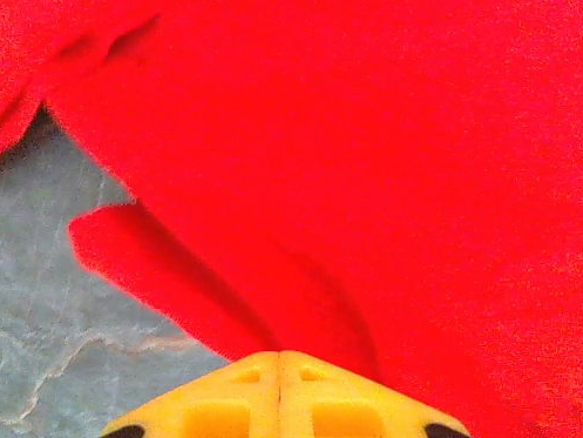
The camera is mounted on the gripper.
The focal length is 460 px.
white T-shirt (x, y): Not in view
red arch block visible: No
